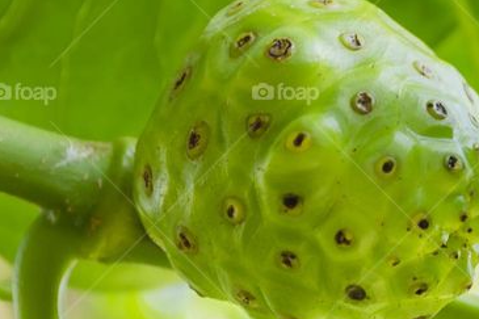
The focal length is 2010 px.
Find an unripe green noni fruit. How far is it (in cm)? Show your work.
Pixel: (316, 168)
Edge pixels: (183, 66), (469, 286)
Span in pixels = √((469 − 183)² + (286 − 66)²) = 361 px
Real span ≈ 5.6 cm
Depth = focal length × real span ÷ span in pixels = 2010 × 5.6 ÷ 361 = 31.2 cm
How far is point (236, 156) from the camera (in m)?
0.31
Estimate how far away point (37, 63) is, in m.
0.37
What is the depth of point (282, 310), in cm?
31.4
